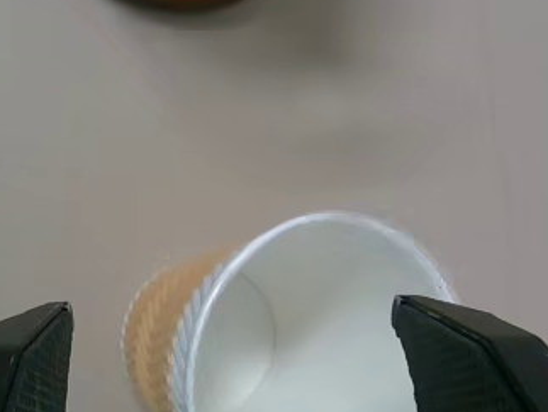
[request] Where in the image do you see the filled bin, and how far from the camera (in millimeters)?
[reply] I can't tell, because I don't see any filled bin.
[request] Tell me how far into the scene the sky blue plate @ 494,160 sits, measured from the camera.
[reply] I don't see the sky blue plate anywhere in the frame.
[request] Find the upright yellow-tan paper cup. Give the pixel, then the depth in millimeters.
[reply] 299,378, 210 mm
